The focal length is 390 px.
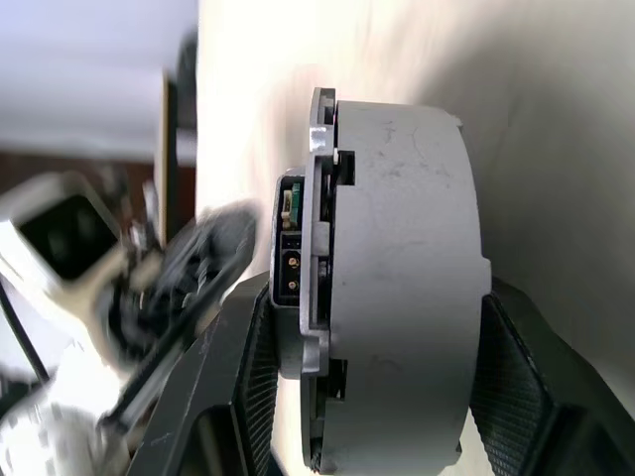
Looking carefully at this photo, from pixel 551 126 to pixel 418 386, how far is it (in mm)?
67

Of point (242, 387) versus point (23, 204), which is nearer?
point (242, 387)

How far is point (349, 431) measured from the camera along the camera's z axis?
0.076 metres

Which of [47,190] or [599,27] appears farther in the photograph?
[47,190]

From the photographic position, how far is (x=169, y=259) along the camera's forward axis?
6.66 inches

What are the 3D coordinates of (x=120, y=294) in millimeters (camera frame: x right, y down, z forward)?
(-80, 23, 163)

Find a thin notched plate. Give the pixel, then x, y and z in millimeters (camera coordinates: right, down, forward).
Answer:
(322,197), at (2, -8, 79)

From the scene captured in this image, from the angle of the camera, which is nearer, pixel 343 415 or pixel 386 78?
pixel 343 415

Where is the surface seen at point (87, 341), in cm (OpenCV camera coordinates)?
(-9.3, 4.3, 16.1)

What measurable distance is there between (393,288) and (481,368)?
2.9 cm

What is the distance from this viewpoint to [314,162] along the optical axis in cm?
7.8

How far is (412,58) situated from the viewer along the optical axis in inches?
5.36

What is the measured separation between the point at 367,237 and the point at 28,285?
5.81 inches

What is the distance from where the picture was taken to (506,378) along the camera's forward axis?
0.068m

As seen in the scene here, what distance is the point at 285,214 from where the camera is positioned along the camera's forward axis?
0.280ft

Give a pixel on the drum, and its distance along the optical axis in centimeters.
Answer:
(402,288), 6.6 centimeters

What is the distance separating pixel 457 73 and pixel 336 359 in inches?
3.63

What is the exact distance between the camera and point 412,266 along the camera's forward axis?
0.067 metres

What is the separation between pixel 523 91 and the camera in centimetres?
9.6
